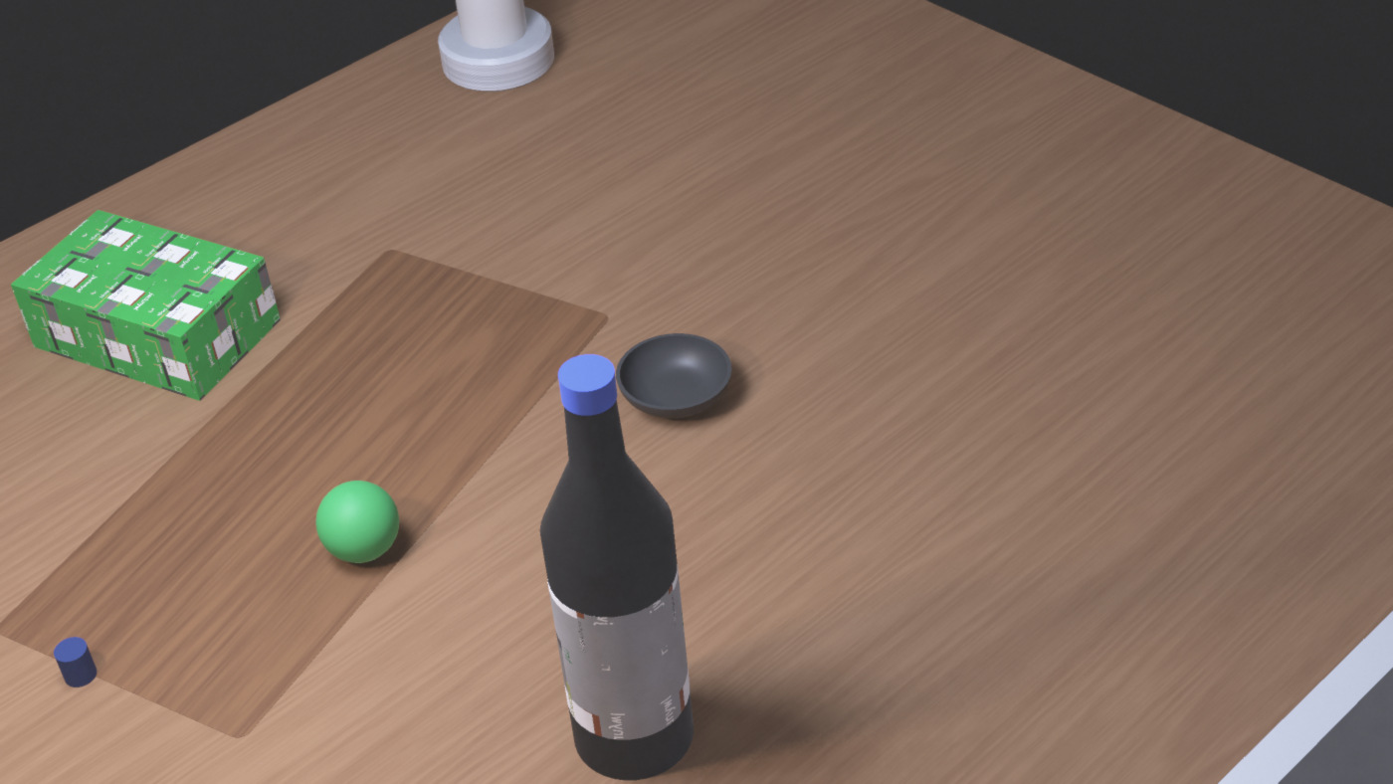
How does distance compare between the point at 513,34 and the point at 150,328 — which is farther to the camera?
the point at 513,34

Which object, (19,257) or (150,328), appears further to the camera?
(19,257)

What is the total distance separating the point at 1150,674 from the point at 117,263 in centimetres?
84.3

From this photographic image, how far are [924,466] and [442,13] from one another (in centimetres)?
216.0

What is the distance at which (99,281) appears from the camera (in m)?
1.527

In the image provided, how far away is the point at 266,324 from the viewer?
5.133ft

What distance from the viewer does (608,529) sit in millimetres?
1088

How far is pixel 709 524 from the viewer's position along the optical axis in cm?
138.0

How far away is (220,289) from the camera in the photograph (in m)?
1.510

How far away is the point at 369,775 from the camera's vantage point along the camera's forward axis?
4.050 feet

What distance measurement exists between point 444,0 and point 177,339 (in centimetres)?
202.6

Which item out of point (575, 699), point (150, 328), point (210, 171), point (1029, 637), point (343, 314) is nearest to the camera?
point (575, 699)

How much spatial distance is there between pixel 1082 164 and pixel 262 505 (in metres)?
0.740

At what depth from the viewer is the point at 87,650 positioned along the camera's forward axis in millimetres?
1295

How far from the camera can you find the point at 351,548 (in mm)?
1340

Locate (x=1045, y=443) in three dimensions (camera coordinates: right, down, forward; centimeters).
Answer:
(25.1, 3.7, 142.1)

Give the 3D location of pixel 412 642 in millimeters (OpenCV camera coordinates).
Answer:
(-189, 167, 1315)
